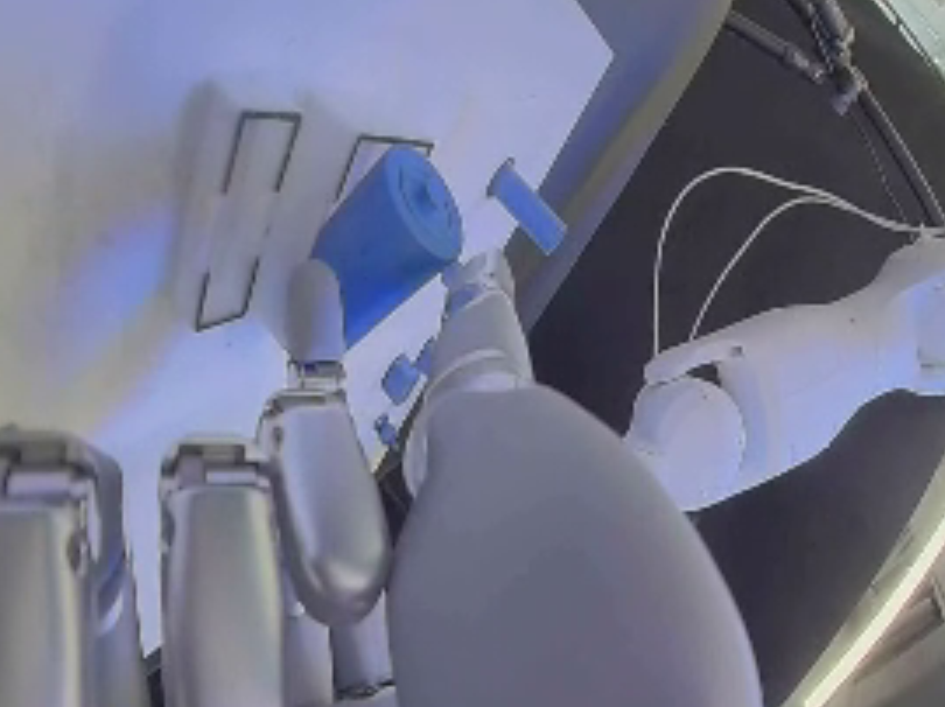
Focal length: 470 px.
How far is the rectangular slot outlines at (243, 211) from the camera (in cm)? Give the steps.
Real span ≈ 5.5 cm
Edges: (210, 327), (271, 115)
Span in the image = sqrt((271 - 210)^2 + (327 - 115)^2) = 221 px
Distance = focal length * real span / span in the image = 470 * 5.5 / 221 = 11.7 cm
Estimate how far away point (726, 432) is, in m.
0.33
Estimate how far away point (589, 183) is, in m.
0.45
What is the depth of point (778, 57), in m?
0.47
